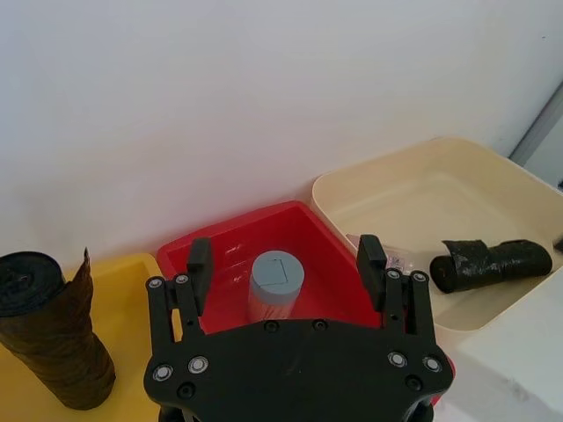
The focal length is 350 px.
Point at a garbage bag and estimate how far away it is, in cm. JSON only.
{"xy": [491, 264], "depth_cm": 44.9}
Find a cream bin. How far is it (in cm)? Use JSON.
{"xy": [413, 190], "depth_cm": 60.9}
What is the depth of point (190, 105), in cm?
29.6
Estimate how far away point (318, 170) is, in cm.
46.4
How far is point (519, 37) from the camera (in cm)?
54.0
